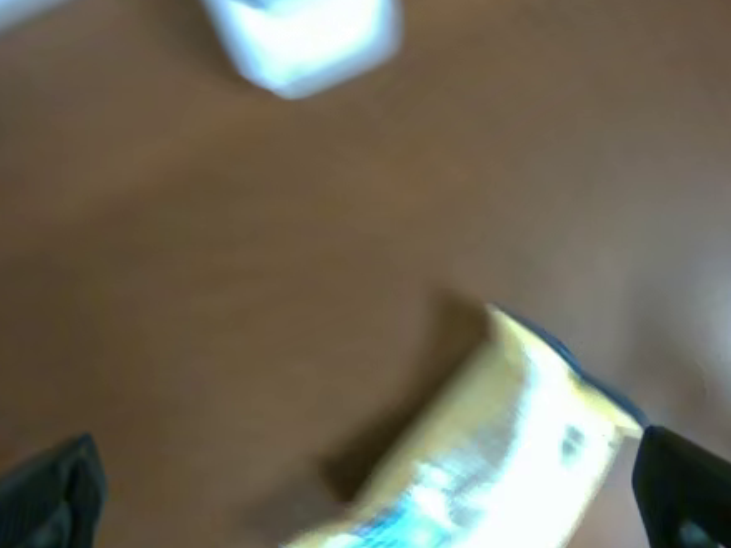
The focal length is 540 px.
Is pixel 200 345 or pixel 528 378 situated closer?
pixel 528 378

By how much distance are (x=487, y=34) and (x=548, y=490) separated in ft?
1.033

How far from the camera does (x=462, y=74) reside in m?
0.386

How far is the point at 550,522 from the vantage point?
13.48 inches

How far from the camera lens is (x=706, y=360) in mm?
380

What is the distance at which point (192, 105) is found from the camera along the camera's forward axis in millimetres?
382

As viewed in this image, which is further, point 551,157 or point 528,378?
point 551,157

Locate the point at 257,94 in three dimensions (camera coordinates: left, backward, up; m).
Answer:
(0.077, -0.383, 0.128)

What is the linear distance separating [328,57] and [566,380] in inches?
10.08

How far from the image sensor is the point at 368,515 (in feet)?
1.137

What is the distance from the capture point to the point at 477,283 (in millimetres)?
380

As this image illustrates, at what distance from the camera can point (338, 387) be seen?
1.233 feet

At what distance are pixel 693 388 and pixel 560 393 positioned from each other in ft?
0.392

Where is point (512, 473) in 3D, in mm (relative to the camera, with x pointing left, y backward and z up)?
(-89, -327, -121)

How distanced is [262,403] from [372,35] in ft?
0.840

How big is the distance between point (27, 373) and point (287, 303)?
18.4cm

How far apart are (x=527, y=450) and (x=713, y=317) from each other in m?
0.177

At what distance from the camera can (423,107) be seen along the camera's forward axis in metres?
0.385

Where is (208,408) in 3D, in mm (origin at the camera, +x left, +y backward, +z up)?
(108, -374, -93)

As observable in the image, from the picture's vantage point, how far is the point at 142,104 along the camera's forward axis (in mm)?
381

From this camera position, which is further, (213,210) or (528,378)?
(213,210)
